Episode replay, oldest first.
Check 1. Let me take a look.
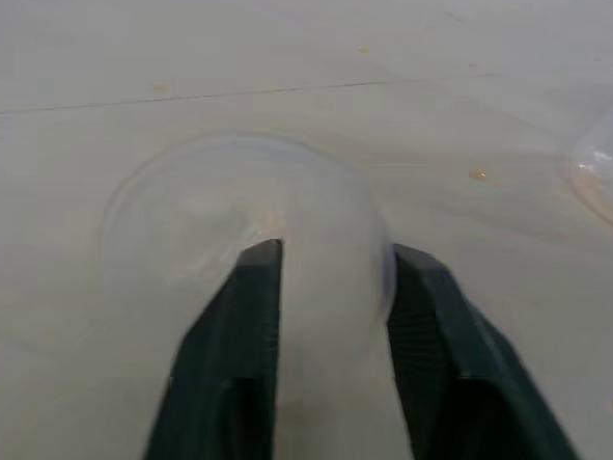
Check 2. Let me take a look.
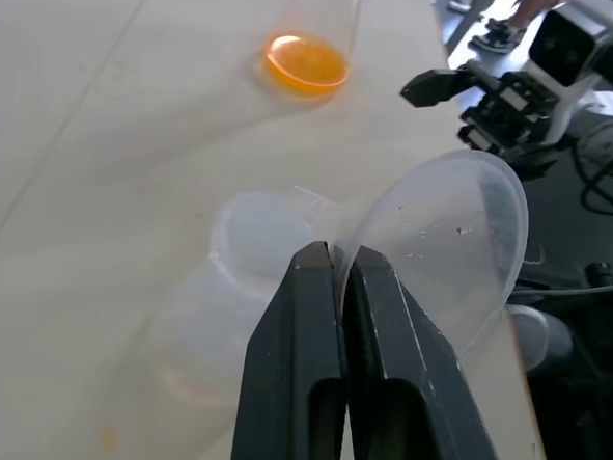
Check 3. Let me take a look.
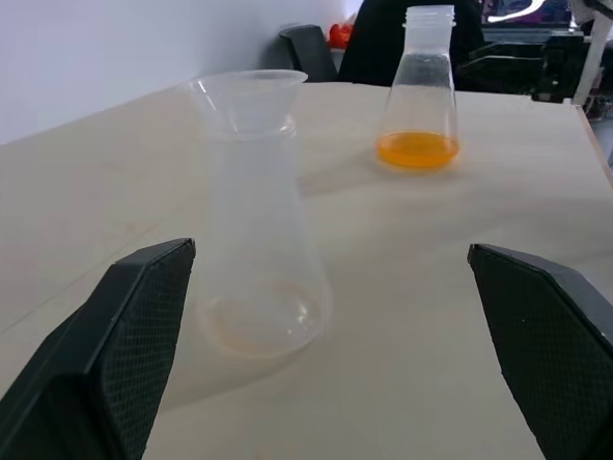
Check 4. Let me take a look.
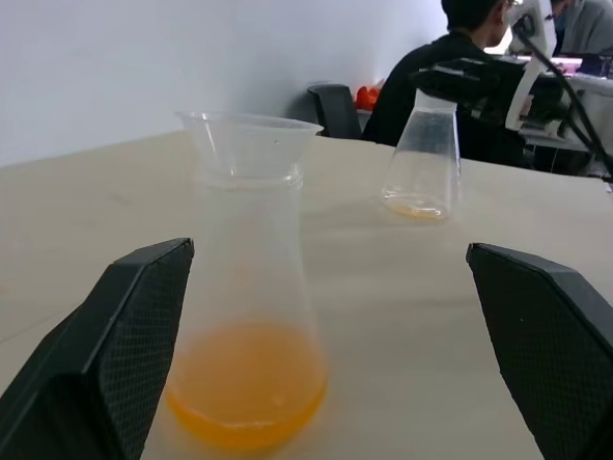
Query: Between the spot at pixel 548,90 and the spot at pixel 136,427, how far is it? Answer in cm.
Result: 38.4
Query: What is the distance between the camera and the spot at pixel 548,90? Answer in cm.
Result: 33.6
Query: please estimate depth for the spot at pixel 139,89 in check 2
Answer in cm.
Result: 34.6
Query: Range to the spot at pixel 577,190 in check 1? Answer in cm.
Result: 20.2
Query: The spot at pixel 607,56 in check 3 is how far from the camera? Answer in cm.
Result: 30.6
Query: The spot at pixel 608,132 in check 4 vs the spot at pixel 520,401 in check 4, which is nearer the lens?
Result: spot at pixel 520,401 in check 4
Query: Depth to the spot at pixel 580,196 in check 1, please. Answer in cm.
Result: 19.9
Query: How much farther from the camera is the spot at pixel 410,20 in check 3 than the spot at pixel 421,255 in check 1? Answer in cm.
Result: 29.3
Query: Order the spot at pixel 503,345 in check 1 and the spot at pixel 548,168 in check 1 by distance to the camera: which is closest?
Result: spot at pixel 503,345 in check 1
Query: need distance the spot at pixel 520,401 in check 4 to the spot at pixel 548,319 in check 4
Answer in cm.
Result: 1.9
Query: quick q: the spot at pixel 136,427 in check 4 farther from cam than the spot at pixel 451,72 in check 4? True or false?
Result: False.
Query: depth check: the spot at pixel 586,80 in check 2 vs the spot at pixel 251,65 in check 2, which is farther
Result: spot at pixel 251,65 in check 2
